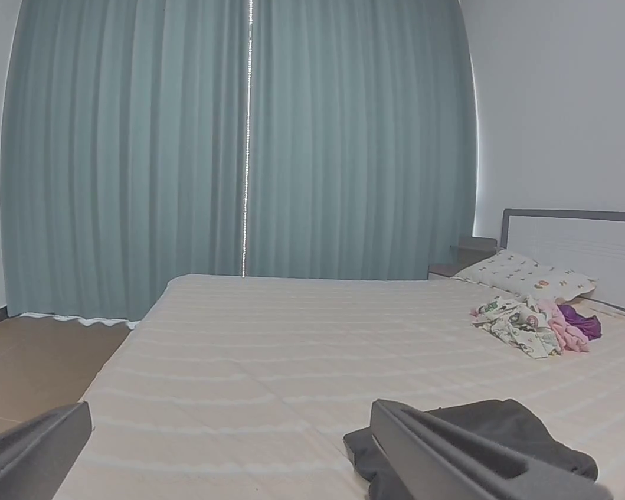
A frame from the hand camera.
Camera distance of the point at (158, 220)?
1) 0.88 m
2) 1.68 m
2

Quick sanity check: the point at (473, 159) more than 3.2 m out from the camera?
1) Yes
2) No
2

Not the pixel distance, the real one: how far is the point at (158, 220) from the point at (57, 316)?
1) 1.01 m
2) 0.61 m
3) 1.65 m
1

What is the depth value of the point at (59, 229)?
1) 0.88 m
2) 0.52 m
3) 1.49 m
3

I wonder if the point at (215, 112) is further away from the camera than the point at (281, 437).
1) Yes
2) No
1

Work out how far the point at (152, 176) is from the camera's viewpoint.
1) 2.58 m
2) 1.64 m
3) 6.43 m
4) 4.08 m
2

distance from camera to the point at (57, 316)?
1) 0.90 m
2) 1.56 m
2

